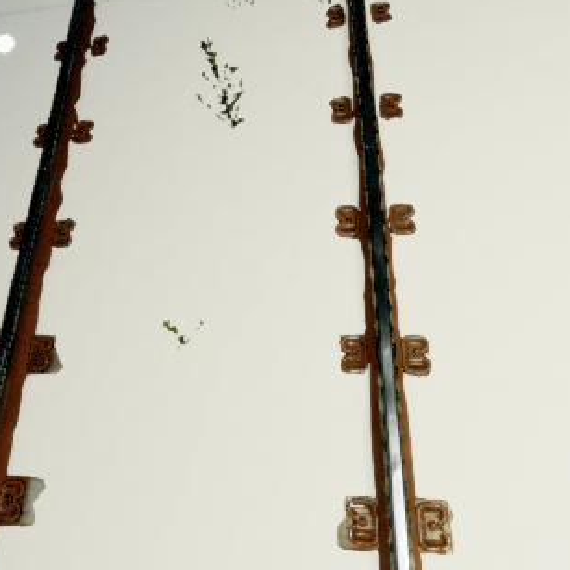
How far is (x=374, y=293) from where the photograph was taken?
3.15 metres

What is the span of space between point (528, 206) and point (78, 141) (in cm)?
285

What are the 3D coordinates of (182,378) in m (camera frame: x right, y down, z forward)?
(-0.57, 0.49, 3.25)

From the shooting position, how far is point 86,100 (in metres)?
4.03

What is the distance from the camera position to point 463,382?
3118 millimetres

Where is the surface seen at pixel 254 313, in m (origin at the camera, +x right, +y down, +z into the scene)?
(-0.19, 0.14, 3.35)

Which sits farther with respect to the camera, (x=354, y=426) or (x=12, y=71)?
(x=12, y=71)

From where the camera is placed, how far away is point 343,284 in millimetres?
3354

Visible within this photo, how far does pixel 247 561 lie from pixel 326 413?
2.53ft

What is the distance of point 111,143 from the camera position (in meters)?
3.88

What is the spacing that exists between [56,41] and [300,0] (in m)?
1.93

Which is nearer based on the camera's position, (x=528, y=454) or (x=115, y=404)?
(x=528, y=454)

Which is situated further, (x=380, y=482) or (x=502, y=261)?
(x=502, y=261)

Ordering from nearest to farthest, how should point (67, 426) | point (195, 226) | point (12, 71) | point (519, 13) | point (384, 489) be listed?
point (384, 489)
point (67, 426)
point (195, 226)
point (519, 13)
point (12, 71)

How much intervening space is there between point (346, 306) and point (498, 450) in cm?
96

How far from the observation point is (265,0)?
4196mm

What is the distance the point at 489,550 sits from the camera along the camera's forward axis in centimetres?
287

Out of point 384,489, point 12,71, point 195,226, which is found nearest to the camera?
point 384,489

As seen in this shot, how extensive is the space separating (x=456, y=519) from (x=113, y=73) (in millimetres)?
3492

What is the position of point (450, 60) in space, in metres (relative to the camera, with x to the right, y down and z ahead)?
(1.05, -1.46, 3.82)

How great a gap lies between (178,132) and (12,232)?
1288 mm

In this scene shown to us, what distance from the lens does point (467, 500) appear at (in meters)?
2.94

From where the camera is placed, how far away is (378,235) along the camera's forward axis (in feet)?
10.7
